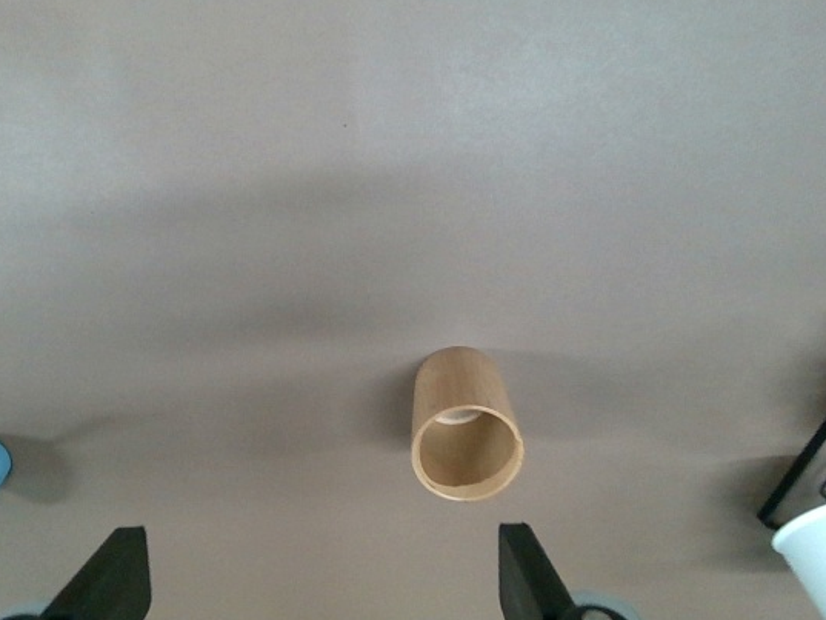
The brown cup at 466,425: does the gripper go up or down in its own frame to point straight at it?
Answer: down
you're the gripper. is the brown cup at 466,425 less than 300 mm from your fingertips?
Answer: no
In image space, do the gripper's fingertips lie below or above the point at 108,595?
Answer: above
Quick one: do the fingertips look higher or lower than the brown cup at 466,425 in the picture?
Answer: lower
